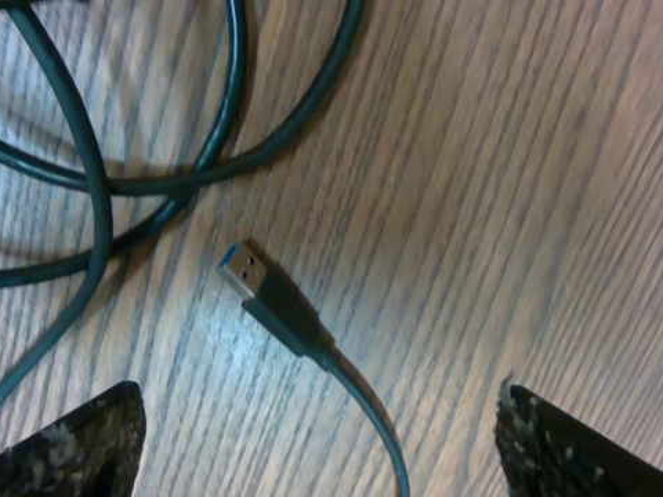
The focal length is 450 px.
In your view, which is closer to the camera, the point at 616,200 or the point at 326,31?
the point at 326,31

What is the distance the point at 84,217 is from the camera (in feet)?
0.40

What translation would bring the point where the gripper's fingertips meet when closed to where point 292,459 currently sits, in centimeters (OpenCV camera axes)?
(-1.2, 4.1, 6.4)

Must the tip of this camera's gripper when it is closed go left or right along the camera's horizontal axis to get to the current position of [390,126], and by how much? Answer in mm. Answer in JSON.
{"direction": "right", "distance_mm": 20}

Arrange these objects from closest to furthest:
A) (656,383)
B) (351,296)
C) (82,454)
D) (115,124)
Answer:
(82,454), (115,124), (351,296), (656,383)

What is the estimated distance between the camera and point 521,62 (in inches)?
5.40

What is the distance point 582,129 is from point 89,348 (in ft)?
0.56

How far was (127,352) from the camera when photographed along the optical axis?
5.36 inches

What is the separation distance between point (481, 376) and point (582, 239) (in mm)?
61

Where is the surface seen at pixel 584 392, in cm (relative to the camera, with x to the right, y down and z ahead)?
(10.1, 5.8, 18.0)

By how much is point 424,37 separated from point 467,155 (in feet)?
0.12

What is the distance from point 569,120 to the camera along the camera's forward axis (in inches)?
5.74

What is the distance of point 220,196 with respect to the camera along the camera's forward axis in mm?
129

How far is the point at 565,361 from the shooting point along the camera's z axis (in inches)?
6.81

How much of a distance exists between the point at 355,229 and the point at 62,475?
0.316ft

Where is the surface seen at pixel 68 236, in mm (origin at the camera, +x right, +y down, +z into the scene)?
(-74, -3, 124)

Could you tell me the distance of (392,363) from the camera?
6.18 inches

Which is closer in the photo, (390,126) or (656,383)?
(390,126)

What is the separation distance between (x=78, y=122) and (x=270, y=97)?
5.1cm

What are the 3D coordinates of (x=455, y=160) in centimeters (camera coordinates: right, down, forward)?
(3.9, -2.8, 14.1)

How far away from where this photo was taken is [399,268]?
0.15m

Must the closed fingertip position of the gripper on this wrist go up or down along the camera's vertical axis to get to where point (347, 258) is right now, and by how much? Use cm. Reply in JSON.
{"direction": "up", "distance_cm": 3.1}

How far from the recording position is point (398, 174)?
0.14 meters

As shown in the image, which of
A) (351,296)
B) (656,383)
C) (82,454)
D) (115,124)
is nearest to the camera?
(82,454)

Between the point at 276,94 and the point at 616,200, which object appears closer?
the point at 276,94

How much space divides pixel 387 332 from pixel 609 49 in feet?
0.38

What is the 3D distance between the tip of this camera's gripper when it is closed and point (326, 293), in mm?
53
